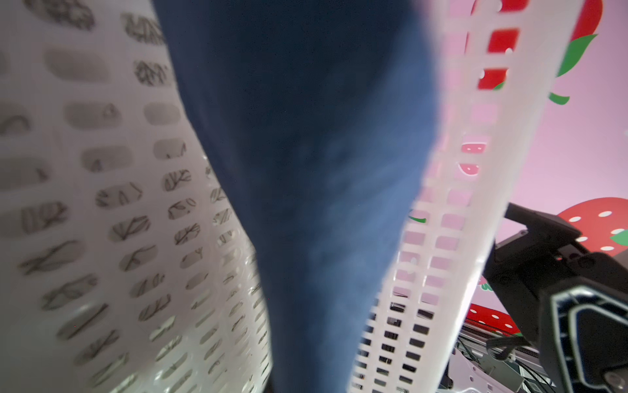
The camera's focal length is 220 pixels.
Please report the distance between the lens and point column 479, row 333. Answer: Approximately 625 mm.
Tell me the distance from the camera to point column 48, row 252. Answer: 55 mm from the camera.
Which is further off, point column 197, row 288 or point column 163, row 44? Answer: Point column 197, row 288 sits farther back.
Roughly how far is point column 233, row 321 from point column 48, row 252 in the actual scene? Answer: Close to 87 mm.
How far away from the viewer does point column 451, row 270 sit? Answer: Around 107 mm.
Is it point column 233, row 321 or point column 174, row 327 that's closer to the camera? Answer: The nearer one is point column 174, row 327.
Kindly provide the distance between point column 197, row 288 and point column 451, row 270. Answer: Best guess: 120 mm.
